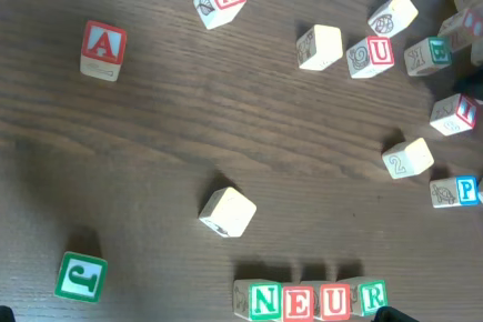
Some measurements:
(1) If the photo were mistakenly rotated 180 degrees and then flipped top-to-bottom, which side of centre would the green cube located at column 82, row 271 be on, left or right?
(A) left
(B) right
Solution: B
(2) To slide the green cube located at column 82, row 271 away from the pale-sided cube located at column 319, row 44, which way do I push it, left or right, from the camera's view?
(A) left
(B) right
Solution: A
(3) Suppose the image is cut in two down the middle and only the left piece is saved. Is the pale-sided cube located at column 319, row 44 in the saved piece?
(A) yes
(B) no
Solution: B
